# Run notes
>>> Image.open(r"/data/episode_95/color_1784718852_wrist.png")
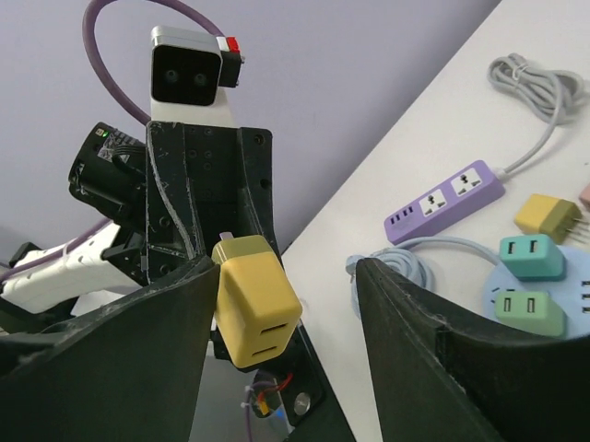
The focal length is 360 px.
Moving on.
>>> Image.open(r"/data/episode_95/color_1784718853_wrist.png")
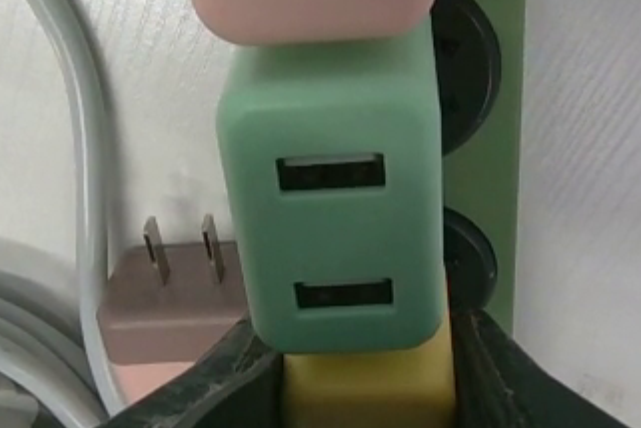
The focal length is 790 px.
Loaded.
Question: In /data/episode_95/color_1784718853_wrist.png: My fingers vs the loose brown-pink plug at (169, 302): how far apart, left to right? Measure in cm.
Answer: left 4.5 cm

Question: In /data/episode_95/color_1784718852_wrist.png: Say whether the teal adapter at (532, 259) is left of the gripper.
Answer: no

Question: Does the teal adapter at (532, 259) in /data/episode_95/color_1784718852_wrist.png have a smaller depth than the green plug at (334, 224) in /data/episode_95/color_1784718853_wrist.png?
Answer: no

